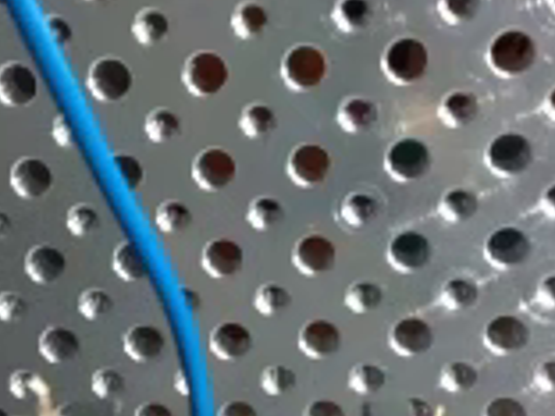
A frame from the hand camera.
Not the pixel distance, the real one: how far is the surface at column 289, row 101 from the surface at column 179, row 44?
1.0 inches
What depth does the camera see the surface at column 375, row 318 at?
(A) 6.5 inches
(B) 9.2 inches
B
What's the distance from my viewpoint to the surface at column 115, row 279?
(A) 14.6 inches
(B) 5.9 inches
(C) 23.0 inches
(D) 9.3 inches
D
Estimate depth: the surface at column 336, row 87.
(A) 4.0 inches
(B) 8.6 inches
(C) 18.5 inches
B
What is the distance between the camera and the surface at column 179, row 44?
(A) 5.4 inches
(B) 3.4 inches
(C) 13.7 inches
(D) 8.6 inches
D
